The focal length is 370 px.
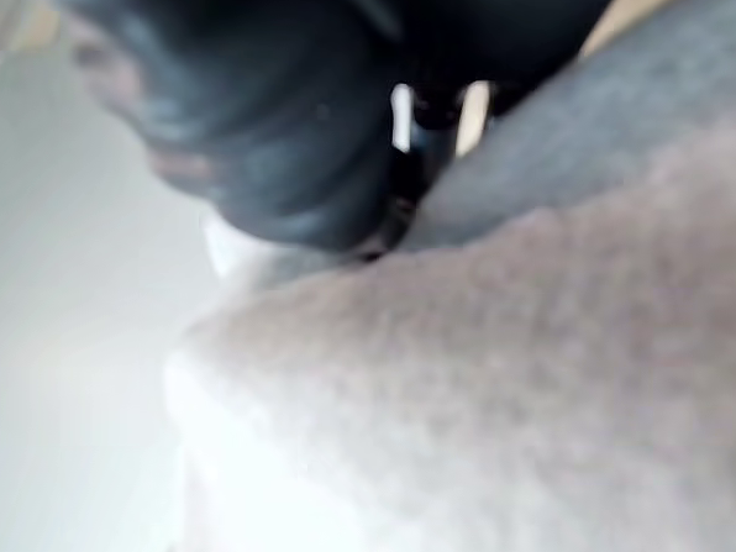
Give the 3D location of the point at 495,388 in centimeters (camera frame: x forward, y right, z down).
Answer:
(6.6, 2.3, 2.0)

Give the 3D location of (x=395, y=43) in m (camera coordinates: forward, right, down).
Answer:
(0.076, 0.006, -0.047)

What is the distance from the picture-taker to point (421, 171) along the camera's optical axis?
0.365ft

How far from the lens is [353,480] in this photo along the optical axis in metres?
0.069

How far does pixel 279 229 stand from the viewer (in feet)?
0.314

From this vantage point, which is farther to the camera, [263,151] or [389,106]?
[389,106]

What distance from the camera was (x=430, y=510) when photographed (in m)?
0.064

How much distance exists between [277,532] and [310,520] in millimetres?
11

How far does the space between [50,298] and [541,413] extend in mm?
1087

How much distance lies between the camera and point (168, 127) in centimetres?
5.2

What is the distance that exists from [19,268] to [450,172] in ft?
3.851

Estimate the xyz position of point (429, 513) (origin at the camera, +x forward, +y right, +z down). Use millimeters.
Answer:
(64, 11, 41)

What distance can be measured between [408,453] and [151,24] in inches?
2.86

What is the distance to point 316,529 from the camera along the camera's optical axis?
0.225 ft

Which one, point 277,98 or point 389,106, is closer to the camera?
point 277,98

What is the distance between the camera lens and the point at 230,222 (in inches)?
3.32

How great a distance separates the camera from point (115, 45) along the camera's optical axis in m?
0.043

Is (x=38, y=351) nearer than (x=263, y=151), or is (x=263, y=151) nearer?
(x=263, y=151)

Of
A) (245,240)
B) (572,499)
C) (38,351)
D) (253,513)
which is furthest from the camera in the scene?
(38,351)

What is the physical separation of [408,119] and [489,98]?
25 millimetres

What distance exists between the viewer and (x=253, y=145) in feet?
0.199

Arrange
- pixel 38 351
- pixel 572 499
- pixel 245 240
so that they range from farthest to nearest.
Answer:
pixel 38 351, pixel 245 240, pixel 572 499
